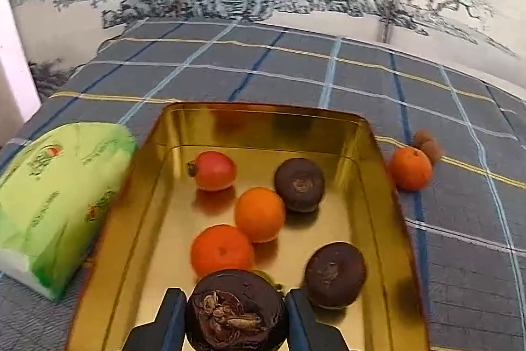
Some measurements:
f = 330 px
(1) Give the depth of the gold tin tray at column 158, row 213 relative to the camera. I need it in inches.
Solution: 10.0in, roughly.
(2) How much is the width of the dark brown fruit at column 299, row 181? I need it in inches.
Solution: Something like 1.5in.
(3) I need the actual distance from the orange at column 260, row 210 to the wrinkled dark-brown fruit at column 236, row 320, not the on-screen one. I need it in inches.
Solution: I get 4.7in.
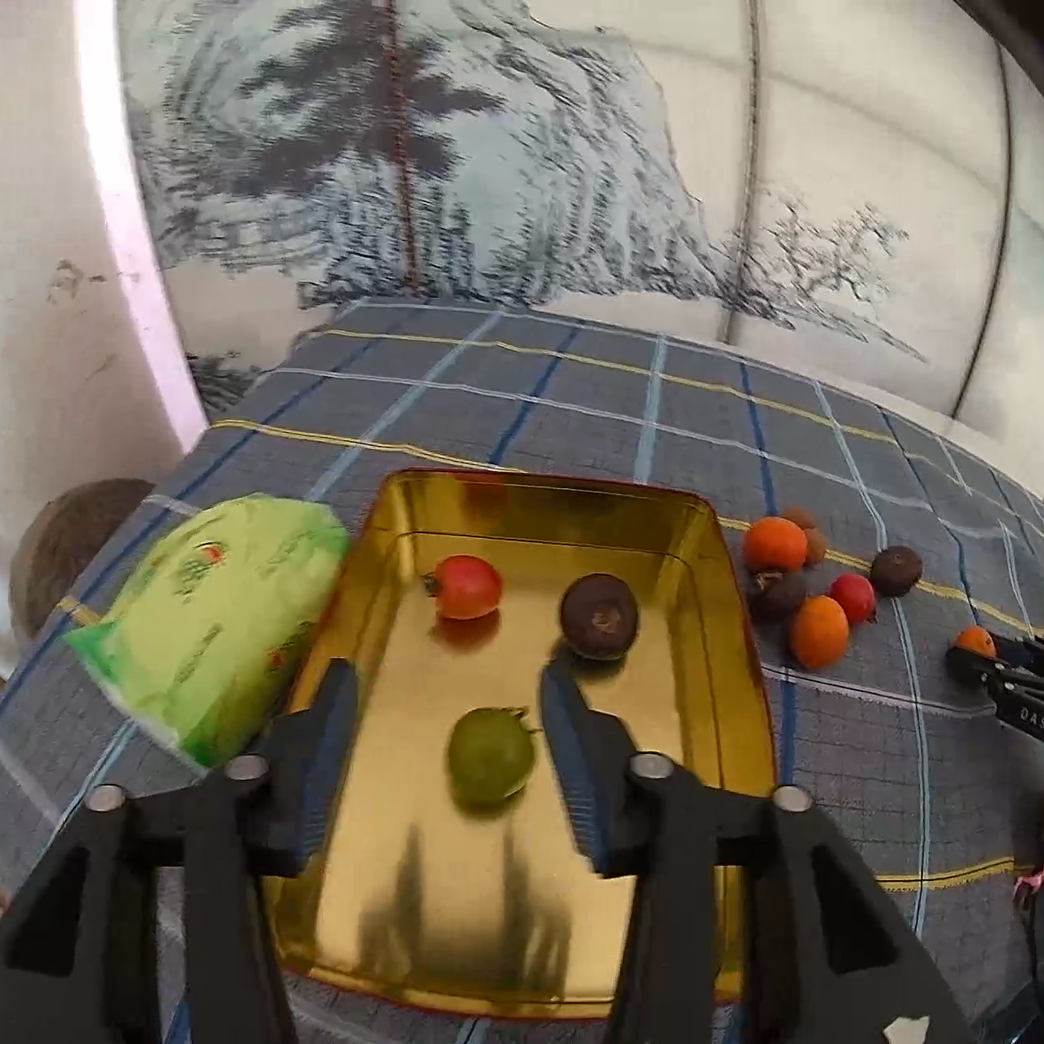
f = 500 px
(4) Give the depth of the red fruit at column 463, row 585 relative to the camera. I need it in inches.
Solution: 9.2in, roughly.
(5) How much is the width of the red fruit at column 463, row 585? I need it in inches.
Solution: Something like 1.3in.
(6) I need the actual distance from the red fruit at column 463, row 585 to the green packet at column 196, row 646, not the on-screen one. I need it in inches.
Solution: I get 4.9in.
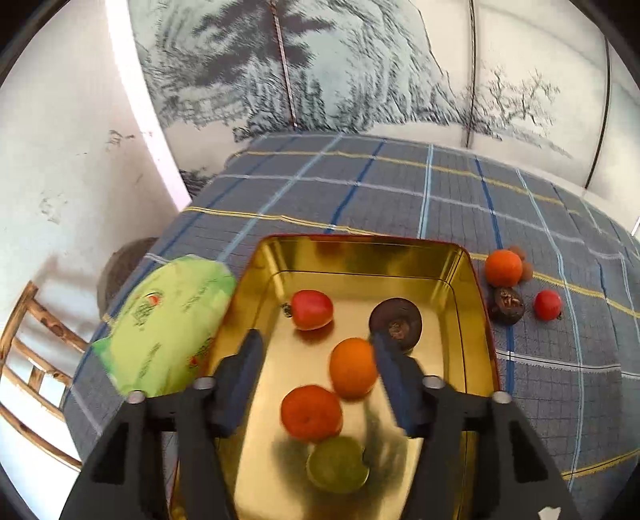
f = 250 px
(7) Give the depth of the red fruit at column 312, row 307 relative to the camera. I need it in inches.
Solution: 7.1in, roughly.
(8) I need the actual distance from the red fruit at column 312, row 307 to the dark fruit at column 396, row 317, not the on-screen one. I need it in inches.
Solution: I get 2.4in.
